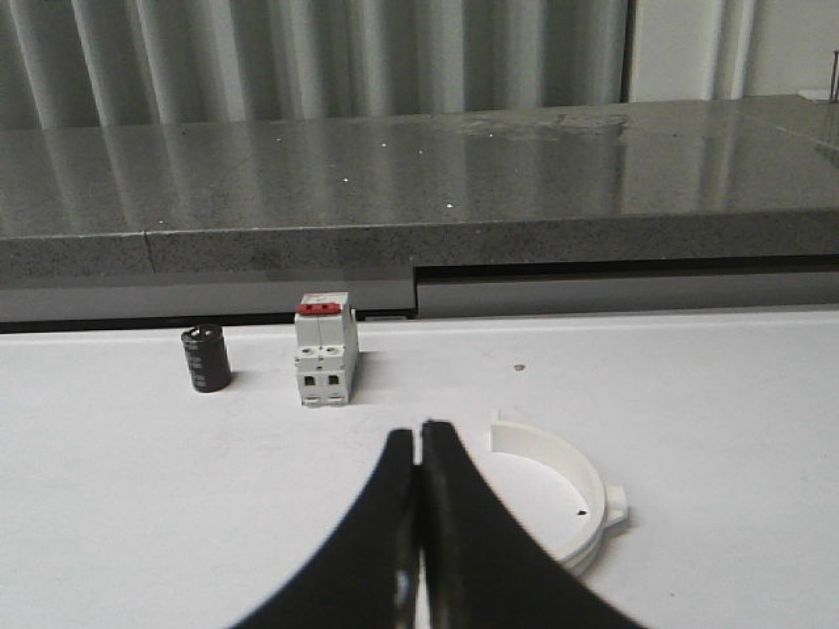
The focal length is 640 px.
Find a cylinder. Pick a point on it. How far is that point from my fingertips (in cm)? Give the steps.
Where the fingertips would meet: pixel (431, 476), depth: about 11.7 cm
Cylinder: pixel (202, 341), depth: about 48.5 cm
Forward = object depth - fingertip depth = 48.5 - 11.7 = 36.8 cm
Right of the fingertips: about -16.2 cm
Down from the fingertips: about 0.0 cm
Straight-line distance = sqrt(forward^2 + right^2 + down^2) = sqrt(36.8^2 + (-16.2)^2 + 0.0^2) = 40.2 cm
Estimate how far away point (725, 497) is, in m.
0.37
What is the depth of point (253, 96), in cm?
108.8
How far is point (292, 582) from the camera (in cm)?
7.0
